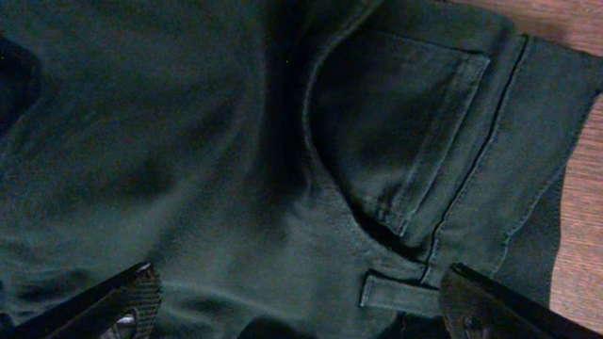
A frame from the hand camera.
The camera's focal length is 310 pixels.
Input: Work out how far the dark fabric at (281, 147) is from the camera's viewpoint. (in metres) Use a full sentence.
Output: Seen from the camera, the dark fabric at (281, 147) lies at a depth of 0.145 metres.
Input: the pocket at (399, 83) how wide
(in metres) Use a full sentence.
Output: Measured across, the pocket at (399, 83) comes to 0.061 metres.
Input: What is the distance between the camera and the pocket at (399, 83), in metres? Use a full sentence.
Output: The camera is separated from the pocket at (399, 83) by 0.126 metres.
